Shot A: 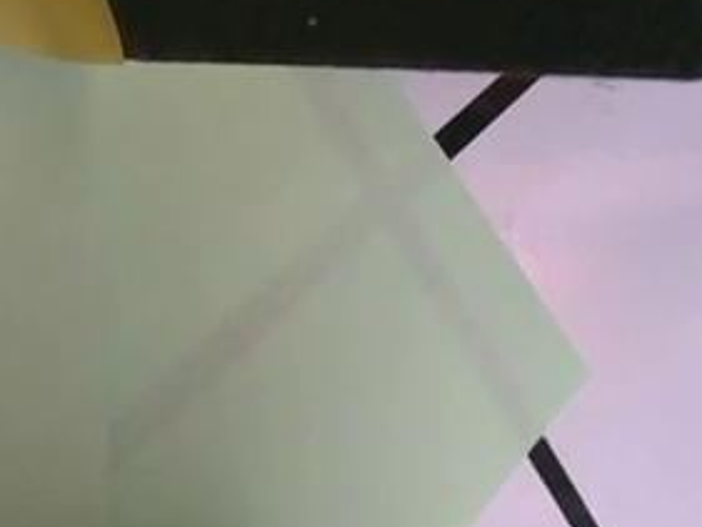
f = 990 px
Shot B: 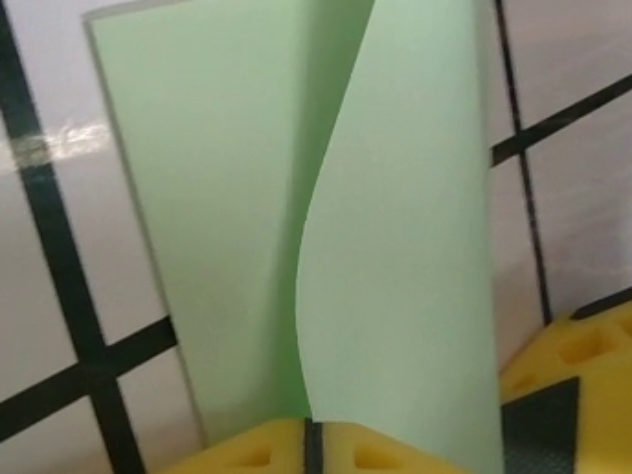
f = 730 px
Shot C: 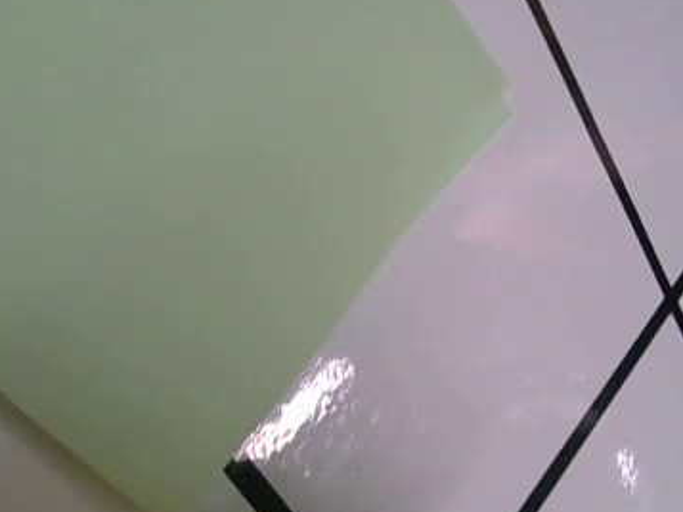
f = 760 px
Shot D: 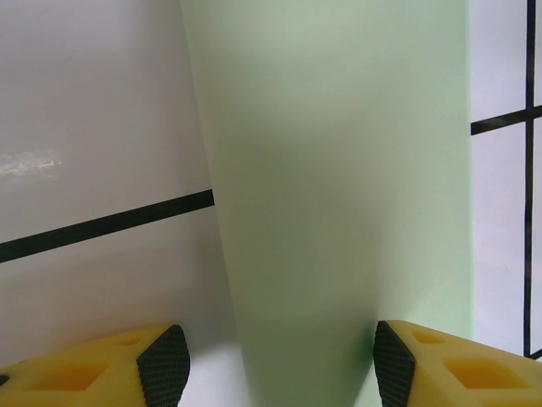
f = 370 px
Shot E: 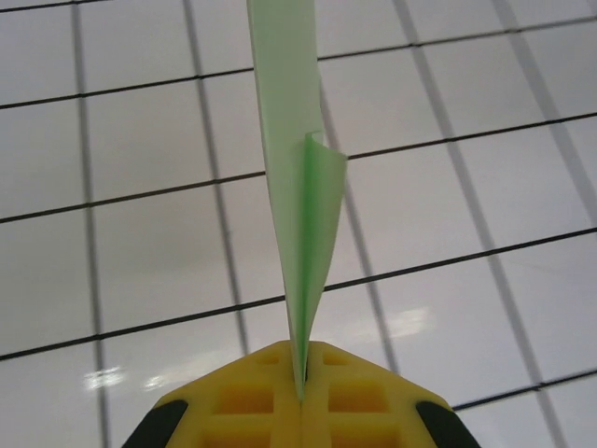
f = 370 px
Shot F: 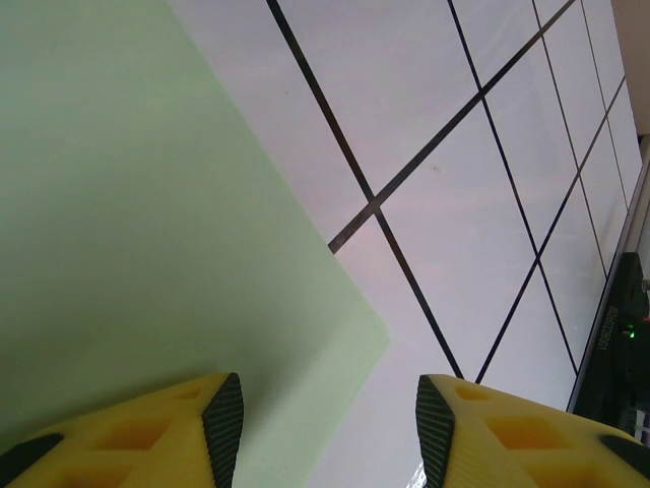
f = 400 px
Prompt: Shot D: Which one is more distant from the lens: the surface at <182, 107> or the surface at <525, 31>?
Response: surface at <525, 31>

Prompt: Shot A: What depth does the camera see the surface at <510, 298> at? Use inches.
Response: 5.1

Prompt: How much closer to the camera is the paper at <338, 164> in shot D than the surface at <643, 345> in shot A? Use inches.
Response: 1.9

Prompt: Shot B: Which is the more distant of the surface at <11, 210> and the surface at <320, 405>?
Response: surface at <320, 405>

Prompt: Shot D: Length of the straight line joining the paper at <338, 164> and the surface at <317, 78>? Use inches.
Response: 0.9

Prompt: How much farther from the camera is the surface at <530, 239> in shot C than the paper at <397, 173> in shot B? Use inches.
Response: 1.3

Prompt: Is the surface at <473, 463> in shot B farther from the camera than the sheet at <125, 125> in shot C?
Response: Yes

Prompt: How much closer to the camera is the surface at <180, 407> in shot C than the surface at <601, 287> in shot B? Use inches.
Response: 3.2

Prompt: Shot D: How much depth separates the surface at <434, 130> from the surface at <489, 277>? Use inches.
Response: 0.9

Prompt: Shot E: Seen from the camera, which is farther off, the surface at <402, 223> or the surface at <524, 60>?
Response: surface at <524, 60>

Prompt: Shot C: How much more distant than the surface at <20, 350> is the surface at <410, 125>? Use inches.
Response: 1.5

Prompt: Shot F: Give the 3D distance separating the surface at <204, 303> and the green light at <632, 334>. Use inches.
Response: 12.9

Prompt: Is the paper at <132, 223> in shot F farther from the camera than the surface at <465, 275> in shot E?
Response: No

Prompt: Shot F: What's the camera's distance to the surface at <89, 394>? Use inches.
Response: 3.2

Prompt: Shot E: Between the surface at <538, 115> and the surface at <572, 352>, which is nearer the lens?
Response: surface at <572, 352>

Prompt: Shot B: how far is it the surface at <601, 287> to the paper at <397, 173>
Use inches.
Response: 3.7

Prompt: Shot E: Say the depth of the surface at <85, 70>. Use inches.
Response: 12.4

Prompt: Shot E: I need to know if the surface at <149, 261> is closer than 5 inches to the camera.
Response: No

